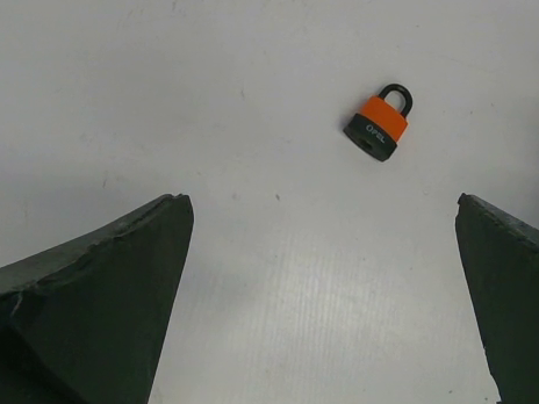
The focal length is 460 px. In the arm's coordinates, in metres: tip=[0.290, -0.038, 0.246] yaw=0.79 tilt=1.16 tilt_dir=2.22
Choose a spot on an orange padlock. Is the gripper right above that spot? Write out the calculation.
Orange padlock: pixel (375, 129)
Where the gripper would land: (238, 241)
Gap right in the image ≈ 0.107 m
Gap up in the image ≈ 0.095 m
Image right, in the arm's axes = (cos(yaw), sin(yaw)) = (cos(0.79), sin(0.79)) = (0.704, 0.710)
Image up, in the arm's axes = (-sin(yaw), cos(yaw)) = (-0.710, 0.704)
Move = gap right · image right + gap up · image up = 0.107 · (0.704, 0.710) + 0.095 · (-0.710, 0.704) = (0.008, 0.143) m
Target = tip + move = (0.290, -0.038) + (0.008, 0.143) = (0.298, 0.105) m
Length of the move = √(0.008² + 0.143²) = 0.143 m
Lined up (within 0.02 m)? 0.143 ≥ 0.02, so no
